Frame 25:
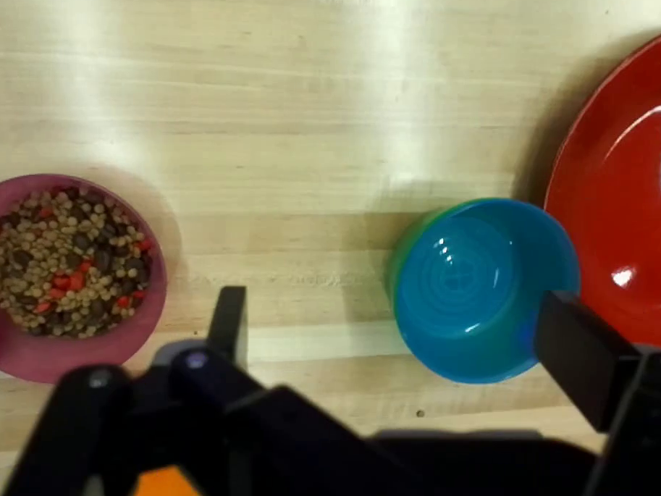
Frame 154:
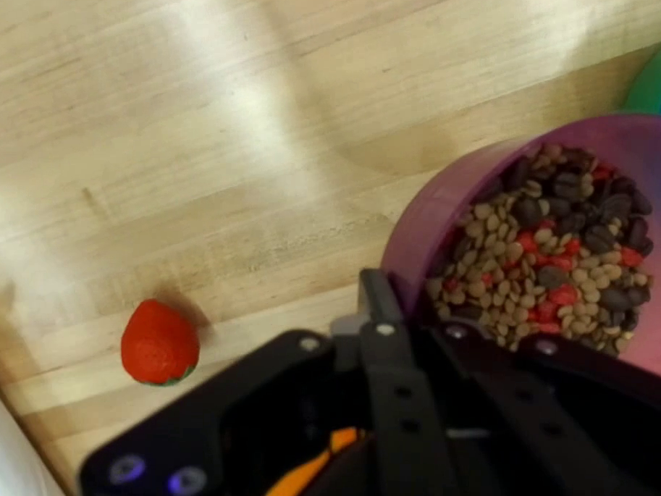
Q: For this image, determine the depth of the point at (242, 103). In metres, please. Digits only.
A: 0.272
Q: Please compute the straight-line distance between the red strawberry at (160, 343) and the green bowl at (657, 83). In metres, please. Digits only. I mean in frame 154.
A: 0.267
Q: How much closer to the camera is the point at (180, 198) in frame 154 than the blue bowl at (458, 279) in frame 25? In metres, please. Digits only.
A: 0.080
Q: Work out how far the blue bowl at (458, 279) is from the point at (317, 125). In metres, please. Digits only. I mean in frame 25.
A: 0.142
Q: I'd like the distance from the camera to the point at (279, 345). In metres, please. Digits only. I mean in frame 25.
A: 0.366
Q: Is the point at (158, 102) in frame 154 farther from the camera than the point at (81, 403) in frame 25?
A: yes
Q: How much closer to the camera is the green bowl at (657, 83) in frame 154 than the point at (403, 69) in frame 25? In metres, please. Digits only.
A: 0.107
